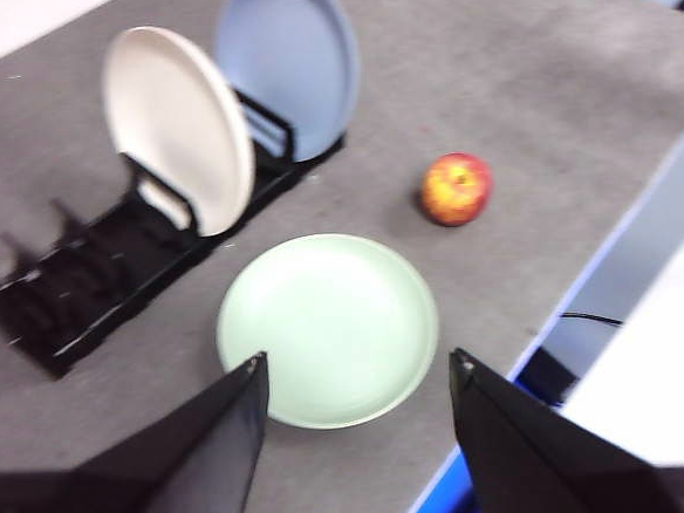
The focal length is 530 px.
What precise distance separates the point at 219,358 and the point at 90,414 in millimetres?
118

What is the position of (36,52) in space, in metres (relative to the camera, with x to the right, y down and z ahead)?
(-0.423, -0.284, 0.757)

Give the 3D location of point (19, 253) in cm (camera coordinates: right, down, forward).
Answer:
(-29.0, -0.3, 49.2)

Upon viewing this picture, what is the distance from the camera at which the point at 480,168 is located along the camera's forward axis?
56.3cm

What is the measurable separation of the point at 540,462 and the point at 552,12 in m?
0.868

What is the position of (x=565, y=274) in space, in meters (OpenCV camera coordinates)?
(0.232, 0.019, 0.547)

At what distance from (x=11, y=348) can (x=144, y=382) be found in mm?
137

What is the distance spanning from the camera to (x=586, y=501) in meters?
0.070

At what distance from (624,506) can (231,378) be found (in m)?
0.077

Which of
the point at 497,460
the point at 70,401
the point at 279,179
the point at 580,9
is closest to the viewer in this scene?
the point at 497,460

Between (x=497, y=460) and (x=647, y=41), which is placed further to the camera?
(x=647, y=41)

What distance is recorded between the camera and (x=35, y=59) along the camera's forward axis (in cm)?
74.9

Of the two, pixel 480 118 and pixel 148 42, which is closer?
pixel 148 42

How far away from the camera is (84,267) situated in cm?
53.8

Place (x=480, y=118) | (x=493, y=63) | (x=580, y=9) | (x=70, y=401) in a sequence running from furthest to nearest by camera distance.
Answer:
(x=580, y=9), (x=493, y=63), (x=480, y=118), (x=70, y=401)

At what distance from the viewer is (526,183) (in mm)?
617

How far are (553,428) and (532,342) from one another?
44.5 centimetres

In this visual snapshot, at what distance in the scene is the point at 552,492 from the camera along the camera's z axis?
0.260ft

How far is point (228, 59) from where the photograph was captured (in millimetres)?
615

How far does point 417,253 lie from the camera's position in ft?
1.859

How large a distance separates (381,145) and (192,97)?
23.8 centimetres

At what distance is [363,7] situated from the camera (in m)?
0.811

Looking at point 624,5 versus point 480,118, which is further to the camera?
point 624,5
